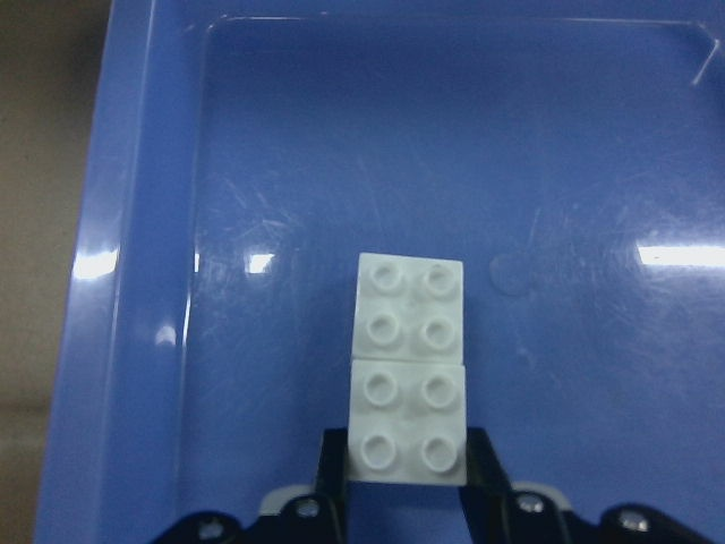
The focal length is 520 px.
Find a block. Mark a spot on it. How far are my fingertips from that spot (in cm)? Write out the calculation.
Where the fingertips would meet: pixel (404, 465), depth ≈ 16.0 cm
Block: pixel (409, 306), depth ≈ 15.2 cm
Forward = object depth - fingertip depth = 15.2 - 16.0 = -0.8 cm
Right of the fingertips ≈ 0.1 cm
Down from the fingertips ≈ -4.9 cm
Distance = sqrt(forward^2 + right^2 + down^2) = sqrt((-0.8)^2 + 0.1^2 + (-4.9)^2) = 5.0 cm
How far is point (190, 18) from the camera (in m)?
0.20
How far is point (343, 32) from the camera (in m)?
0.21
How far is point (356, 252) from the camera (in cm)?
18.0
